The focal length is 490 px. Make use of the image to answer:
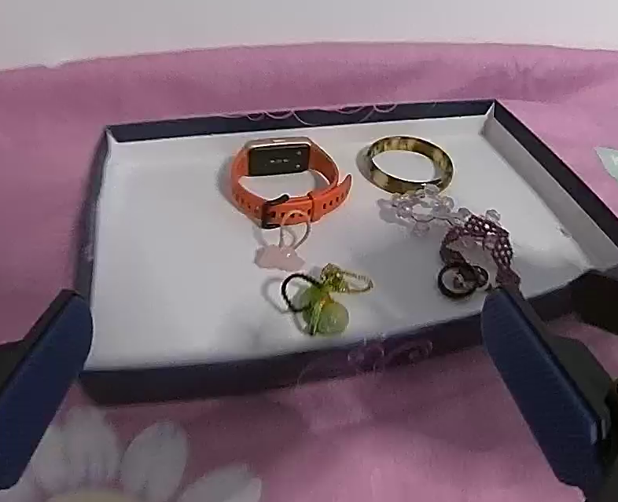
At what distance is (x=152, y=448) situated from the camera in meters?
0.180

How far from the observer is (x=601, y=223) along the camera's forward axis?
26.7cm

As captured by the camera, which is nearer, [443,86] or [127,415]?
[127,415]

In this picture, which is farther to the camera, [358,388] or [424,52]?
[424,52]

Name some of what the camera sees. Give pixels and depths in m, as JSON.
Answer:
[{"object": "tray", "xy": [558, 189], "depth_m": 0.302}]

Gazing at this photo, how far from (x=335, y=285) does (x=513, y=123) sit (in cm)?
20.5

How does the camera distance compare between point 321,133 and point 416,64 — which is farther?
point 416,64

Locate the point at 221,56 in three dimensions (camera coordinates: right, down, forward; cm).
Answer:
(-7.1, -15.5, 36.2)

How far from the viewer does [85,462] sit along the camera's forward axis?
17.0 cm

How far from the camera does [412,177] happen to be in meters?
0.323

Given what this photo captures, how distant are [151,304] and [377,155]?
0.628 feet

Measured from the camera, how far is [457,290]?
0.832 ft

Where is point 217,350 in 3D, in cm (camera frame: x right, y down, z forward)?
(-4.1, 4.7, 21.7)

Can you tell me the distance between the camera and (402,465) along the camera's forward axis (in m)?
0.184

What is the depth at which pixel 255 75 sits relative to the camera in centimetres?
37.0

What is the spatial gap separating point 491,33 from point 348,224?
28.5 cm

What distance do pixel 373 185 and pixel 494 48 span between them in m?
0.232

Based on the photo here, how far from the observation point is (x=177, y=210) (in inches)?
11.09
